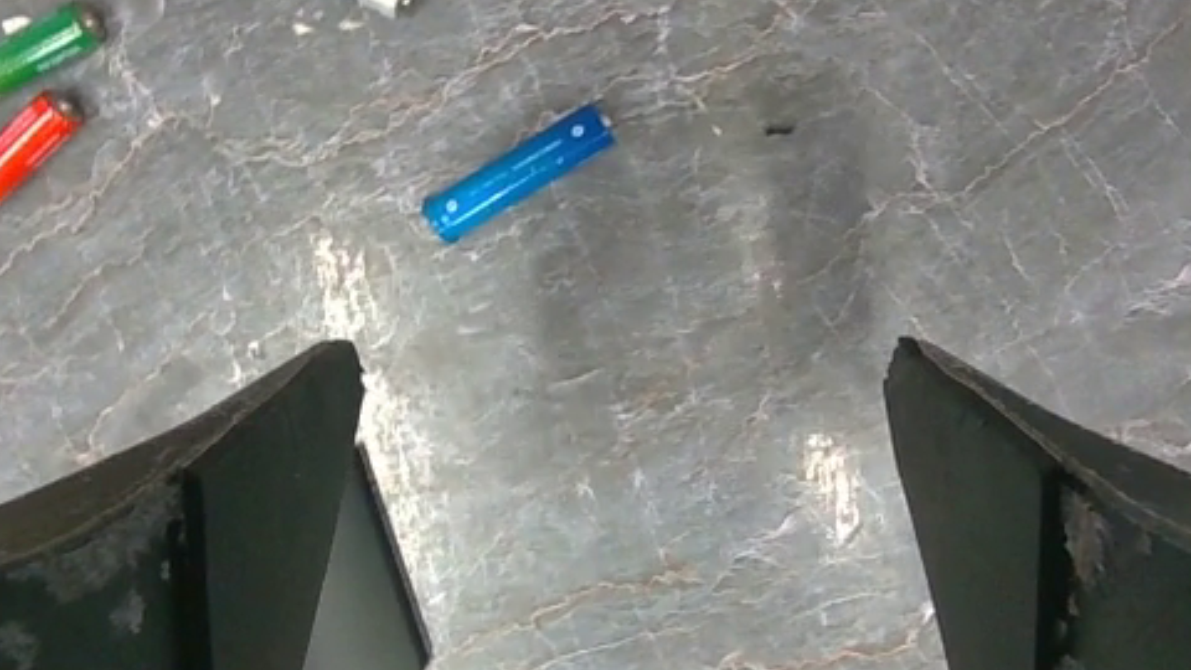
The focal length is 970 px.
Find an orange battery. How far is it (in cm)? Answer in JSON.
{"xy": [50, 120], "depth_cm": 20.6}
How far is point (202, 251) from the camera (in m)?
0.22
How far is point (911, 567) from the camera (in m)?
0.22
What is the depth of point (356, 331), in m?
0.22
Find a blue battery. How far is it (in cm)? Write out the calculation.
Location: (579, 135)
Edges: (433, 224), (604, 119)
Span in pixels = sqrt((604 - 433)**2 + (224 - 119)**2) = 201 px
Real span ~ 4.2 cm
Distance from the camera = focal length * real span / span in pixels = 970 * 4.2 / 201 = 20.3 cm
